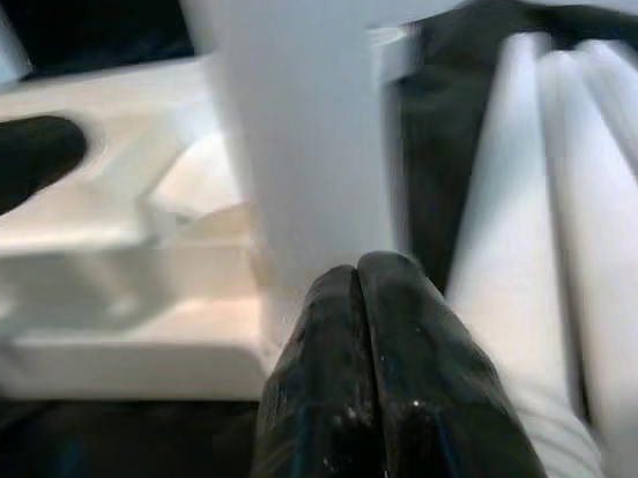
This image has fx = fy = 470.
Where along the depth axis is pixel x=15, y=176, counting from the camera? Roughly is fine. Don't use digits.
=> five inches
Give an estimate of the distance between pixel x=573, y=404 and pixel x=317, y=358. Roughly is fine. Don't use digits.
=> three inches
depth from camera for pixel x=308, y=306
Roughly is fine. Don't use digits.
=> three inches
